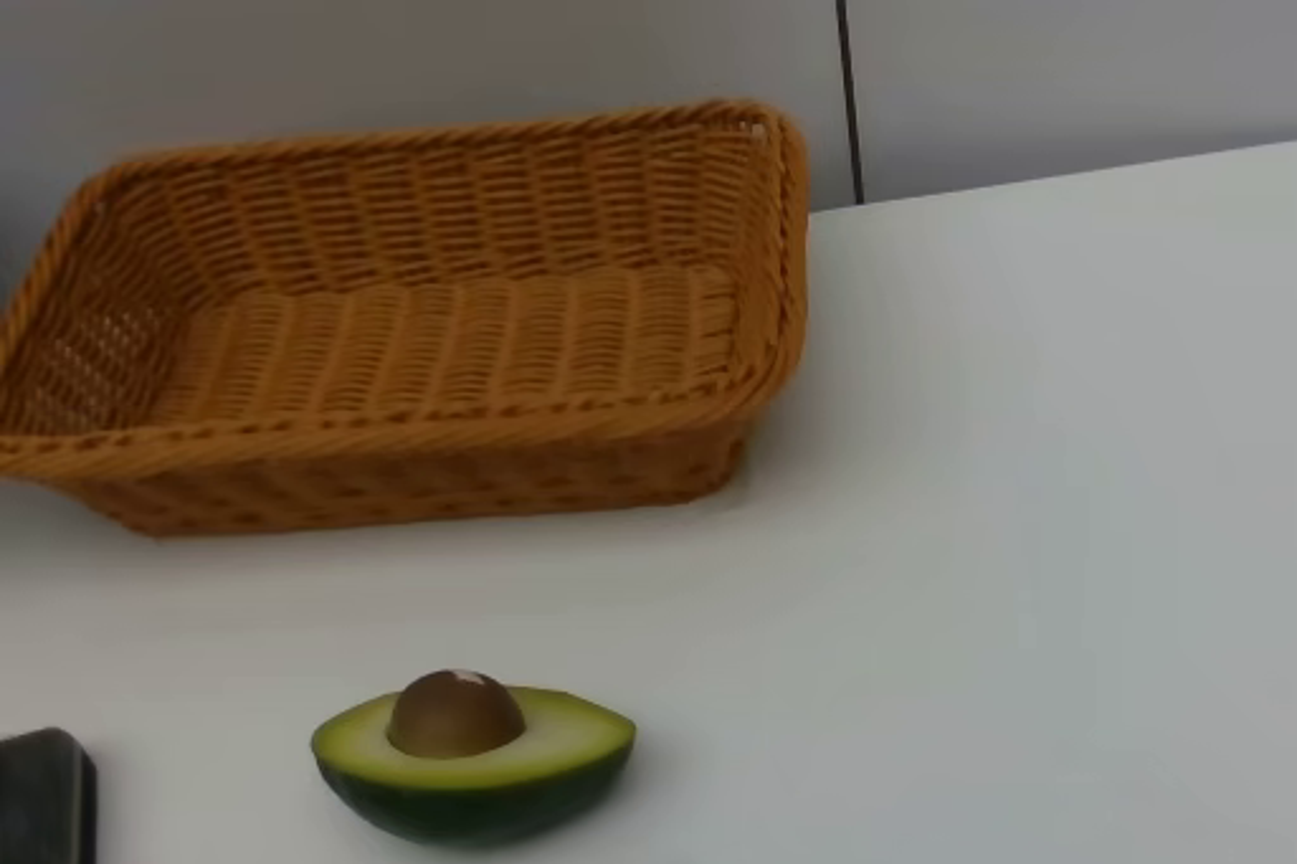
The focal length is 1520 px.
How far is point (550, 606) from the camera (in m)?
0.528
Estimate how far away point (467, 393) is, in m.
0.604
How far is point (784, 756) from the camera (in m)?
0.472
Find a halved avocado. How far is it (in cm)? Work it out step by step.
Pixel: (543, 779)
Edges: (322, 776), (628, 757)
Size in pixels = sqrt((628 - 322)^2 + (776 - 757)^2) = 307 px
Actual size: about 8.6 cm
Depth = focal length * actual size / size in pixels = 1520 * 8.6 / 307 = 42.6 cm
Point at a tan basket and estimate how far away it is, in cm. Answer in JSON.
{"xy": [525, 317], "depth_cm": 63.4}
